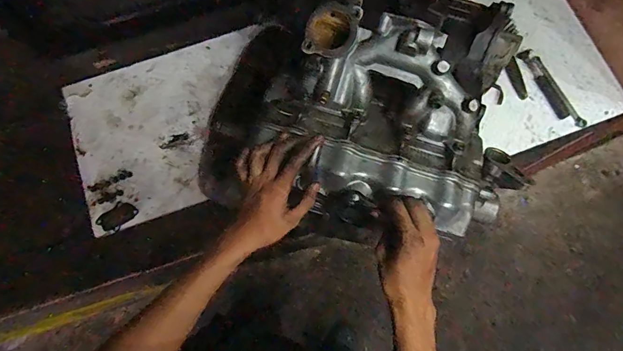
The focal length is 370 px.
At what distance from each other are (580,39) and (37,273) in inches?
48.93

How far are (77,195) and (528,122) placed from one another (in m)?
0.952

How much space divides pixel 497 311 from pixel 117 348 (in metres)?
1.319

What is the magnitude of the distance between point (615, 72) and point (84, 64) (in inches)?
45.20

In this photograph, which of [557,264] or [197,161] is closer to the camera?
[197,161]

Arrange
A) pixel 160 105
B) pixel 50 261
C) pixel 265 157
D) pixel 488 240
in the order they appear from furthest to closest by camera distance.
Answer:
1. pixel 488 240
2. pixel 160 105
3. pixel 50 261
4. pixel 265 157

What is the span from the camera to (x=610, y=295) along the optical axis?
138.9 cm

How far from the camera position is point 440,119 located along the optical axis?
1.603 ft

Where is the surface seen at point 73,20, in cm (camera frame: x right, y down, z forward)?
(-45.2, -29.5, 70.3)

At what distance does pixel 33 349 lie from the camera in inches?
27.31

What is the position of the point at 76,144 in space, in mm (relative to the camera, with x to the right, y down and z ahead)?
(-493, -65, 777)

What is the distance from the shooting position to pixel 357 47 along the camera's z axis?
1.566 feet

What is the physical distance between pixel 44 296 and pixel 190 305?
441 millimetres

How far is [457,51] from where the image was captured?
605 millimetres

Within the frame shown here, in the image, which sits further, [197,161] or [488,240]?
[488,240]

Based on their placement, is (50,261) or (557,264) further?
(557,264)

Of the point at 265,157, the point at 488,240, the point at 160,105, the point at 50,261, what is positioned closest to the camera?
the point at 265,157

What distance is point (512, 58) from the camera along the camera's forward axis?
0.821 meters

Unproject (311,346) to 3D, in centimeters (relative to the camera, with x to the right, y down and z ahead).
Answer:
(0.0, 21.6, 47.0)

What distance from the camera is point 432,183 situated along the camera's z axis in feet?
1.597

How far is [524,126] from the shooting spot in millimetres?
799

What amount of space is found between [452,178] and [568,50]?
1.940 feet

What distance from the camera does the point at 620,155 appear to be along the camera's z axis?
1411 millimetres
